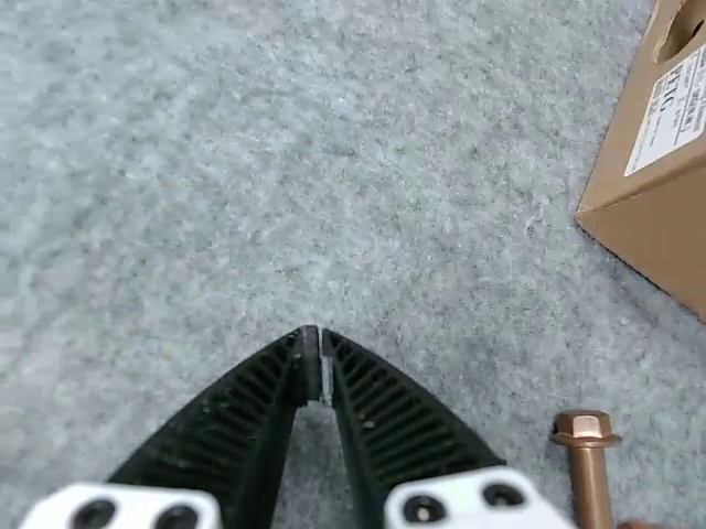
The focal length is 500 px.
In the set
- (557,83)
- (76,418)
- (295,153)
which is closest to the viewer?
(76,418)

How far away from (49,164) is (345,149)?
0.084m

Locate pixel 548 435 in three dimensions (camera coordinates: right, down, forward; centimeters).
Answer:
(6.4, 5.5, 15.5)

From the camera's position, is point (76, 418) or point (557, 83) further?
point (557, 83)

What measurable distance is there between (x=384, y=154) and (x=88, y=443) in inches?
4.60

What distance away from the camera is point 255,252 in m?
0.143

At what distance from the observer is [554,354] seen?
163 millimetres

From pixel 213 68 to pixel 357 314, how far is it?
8.8 centimetres

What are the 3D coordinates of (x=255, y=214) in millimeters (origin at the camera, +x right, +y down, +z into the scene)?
(-25, -13, 146)

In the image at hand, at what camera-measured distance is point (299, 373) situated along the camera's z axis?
4.62 inches

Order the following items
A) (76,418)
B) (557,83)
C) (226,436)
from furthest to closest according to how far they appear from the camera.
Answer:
1. (557,83)
2. (76,418)
3. (226,436)

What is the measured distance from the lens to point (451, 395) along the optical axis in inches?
5.86

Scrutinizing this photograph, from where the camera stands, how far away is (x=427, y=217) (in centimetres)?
16.2

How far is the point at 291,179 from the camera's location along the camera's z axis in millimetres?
152

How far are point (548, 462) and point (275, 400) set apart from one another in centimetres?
9.7

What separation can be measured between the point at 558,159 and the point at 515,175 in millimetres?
21

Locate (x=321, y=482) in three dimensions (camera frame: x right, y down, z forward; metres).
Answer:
(-0.005, 0.059, 0.132)

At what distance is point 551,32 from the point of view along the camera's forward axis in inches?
7.90

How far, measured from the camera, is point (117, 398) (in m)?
0.124

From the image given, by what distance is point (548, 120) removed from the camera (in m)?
0.188

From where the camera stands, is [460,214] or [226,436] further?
[460,214]

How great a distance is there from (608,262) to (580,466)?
0.072m
